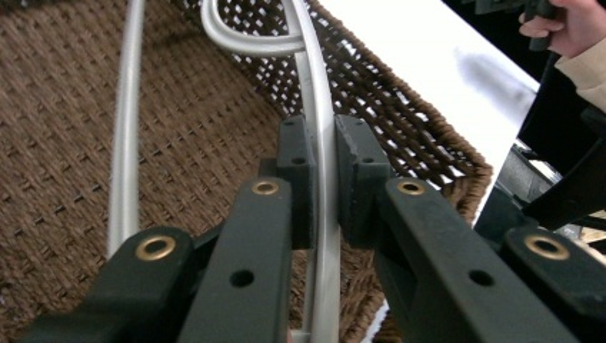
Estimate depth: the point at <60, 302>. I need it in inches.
about 7.1 inches
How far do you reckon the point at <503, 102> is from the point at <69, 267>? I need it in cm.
about 61.0 centimeters
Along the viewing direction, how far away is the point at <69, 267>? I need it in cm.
about 18.9 centimeters
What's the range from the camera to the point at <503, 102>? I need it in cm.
about 51.9 centimeters
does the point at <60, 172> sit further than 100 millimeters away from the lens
yes
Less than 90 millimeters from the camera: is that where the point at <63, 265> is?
no
